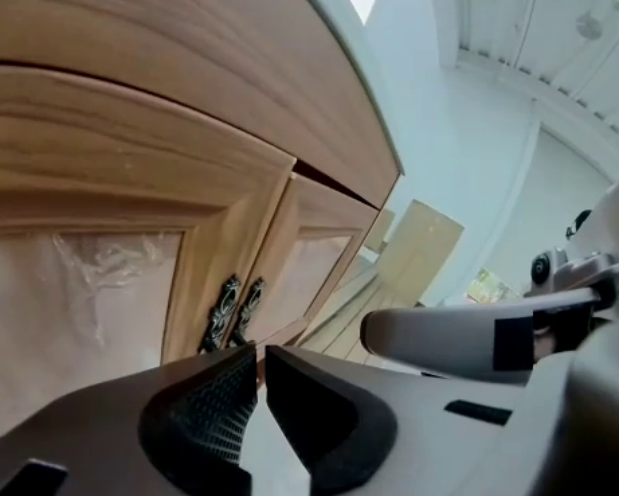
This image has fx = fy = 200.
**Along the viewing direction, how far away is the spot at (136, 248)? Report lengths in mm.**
62mm

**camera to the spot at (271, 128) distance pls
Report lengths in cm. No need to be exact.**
8cm

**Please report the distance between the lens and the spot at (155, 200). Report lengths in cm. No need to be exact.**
6cm

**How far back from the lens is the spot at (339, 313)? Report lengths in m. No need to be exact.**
1.08m

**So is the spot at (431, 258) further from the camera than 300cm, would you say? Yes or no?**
no

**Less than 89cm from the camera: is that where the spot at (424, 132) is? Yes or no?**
no

